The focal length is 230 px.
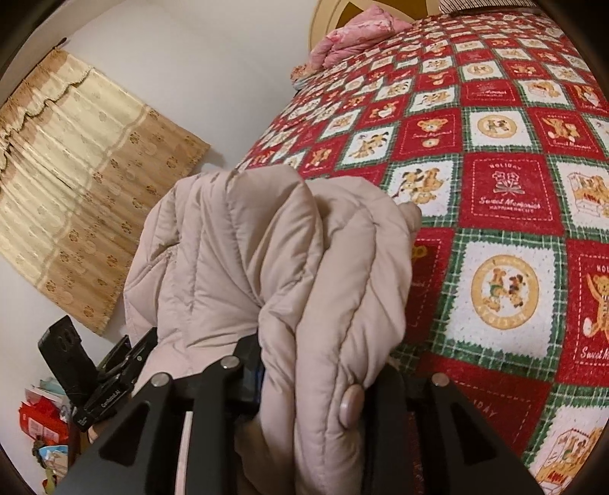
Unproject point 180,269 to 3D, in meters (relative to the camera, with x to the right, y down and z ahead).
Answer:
(-0.063, 0.005, 0.115)

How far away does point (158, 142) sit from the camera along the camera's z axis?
1.223 m

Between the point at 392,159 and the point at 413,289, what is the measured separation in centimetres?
16.5

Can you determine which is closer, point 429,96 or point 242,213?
point 242,213

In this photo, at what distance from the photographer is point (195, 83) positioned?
51.82 inches

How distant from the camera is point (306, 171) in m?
0.375

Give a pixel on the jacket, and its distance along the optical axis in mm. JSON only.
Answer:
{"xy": [267, 248], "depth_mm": 94}

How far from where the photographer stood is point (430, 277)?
14.5 cm

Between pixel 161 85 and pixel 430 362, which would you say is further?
pixel 161 85

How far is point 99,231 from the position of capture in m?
1.069

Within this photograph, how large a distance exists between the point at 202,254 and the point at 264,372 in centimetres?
6.1

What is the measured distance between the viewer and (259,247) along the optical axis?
0.307 ft

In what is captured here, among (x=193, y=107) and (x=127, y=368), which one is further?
(x=193, y=107)

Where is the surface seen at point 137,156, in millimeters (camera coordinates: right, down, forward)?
(-1038, -672, 1150)

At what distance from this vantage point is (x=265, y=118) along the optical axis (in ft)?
5.763

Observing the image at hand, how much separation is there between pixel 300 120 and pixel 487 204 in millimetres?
628

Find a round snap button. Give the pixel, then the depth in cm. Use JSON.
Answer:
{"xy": [351, 406], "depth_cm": 5.7}

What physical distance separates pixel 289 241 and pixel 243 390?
56 mm

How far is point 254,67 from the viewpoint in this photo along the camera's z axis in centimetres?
157.7
